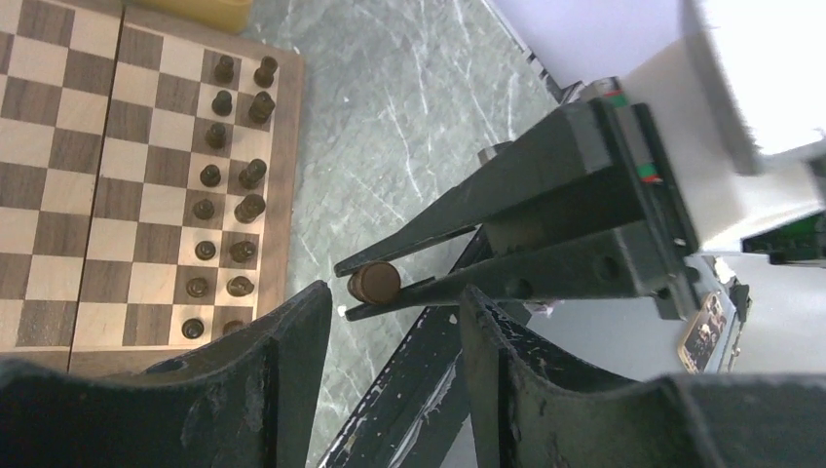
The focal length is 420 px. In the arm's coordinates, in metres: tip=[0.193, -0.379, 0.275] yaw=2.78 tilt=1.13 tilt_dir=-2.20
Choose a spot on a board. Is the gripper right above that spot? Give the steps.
Board: pixel (58, 36)
Going straight down, the gripper lands at: (374, 287)
Gap right in the picture ≈ -0.160 m
Gap up in the picture ≈ 0.184 m
Picture right, in the arm's axes = (cos(yaw), sin(yaw)) = (cos(2.78), sin(2.78)) = (-0.935, 0.354)
Picture up, in the arm's axes = (-sin(yaw), cos(yaw)) = (-0.354, -0.935)
Move = gap right × picture right + gap up × picture up = -0.160 × (-0.935, 0.354) + 0.184 × (-0.354, -0.935) = (0.084, -0.229) m
New position = tip + move = (0.193, -0.379) + (0.084, -0.229) = (0.277, -0.608) m
Length of the move = √(0.084² + (-0.229)²) = 0.244 m
Lined up (within 0.02 m)? 0.244 ≥ 0.02, so no
